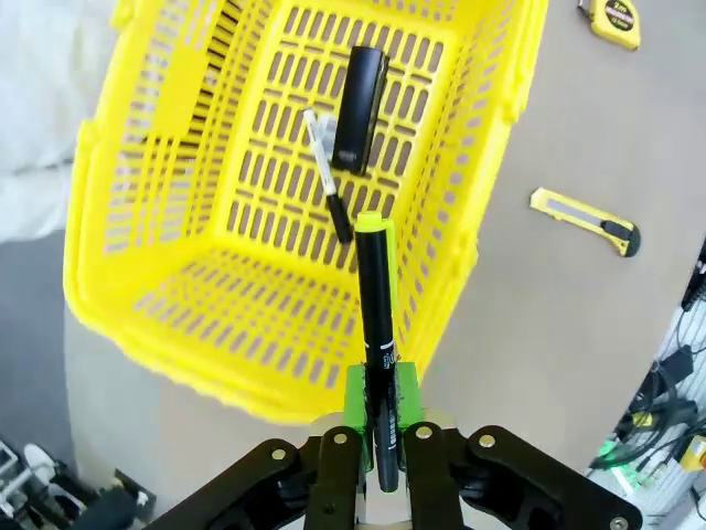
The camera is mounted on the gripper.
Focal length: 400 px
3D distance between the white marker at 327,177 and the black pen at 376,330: 267 mm
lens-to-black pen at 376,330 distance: 129 mm
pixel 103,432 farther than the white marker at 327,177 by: 1317 mm
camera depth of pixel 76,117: 346 mm
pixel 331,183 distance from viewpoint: 374 mm
